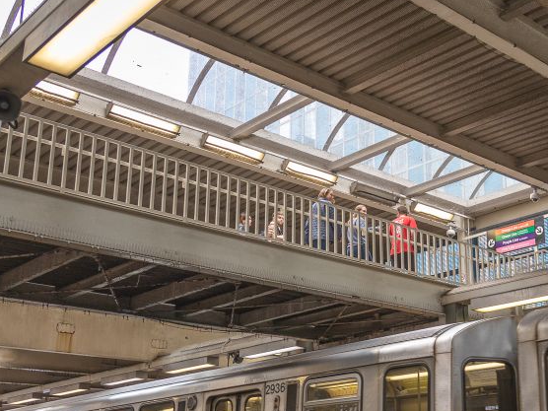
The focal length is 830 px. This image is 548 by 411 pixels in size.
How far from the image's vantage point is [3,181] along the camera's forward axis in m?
11.1

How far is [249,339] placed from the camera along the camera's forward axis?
20.3m

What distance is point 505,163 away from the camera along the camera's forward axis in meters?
19.3

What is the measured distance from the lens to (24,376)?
87.1ft

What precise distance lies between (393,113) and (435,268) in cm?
319

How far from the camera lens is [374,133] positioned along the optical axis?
21.6m

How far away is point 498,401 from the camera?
311 inches

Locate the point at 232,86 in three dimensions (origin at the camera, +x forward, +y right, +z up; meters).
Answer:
(20.33, -0.99, 2.85)

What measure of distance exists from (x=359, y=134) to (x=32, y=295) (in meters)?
10.4

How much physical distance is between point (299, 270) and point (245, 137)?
302 inches

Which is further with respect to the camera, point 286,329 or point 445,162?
point 445,162

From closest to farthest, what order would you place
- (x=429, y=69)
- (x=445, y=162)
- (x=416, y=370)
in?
(x=416, y=370), (x=429, y=69), (x=445, y=162)

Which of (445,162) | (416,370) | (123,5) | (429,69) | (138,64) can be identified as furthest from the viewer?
(445,162)

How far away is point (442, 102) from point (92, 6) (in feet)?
39.8

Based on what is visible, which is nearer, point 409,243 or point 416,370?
point 416,370

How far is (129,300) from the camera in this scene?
1522cm

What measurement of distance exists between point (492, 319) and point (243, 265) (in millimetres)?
5694

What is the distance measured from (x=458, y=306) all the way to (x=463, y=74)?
14.9 ft

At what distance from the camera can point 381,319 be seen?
17.0 m

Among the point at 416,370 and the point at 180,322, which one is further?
the point at 180,322

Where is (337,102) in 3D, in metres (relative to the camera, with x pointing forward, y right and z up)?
(15.92, 1.21, 1.96)

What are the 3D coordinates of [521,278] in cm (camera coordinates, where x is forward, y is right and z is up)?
(1523, 462, -136)

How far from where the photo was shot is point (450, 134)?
57.9ft
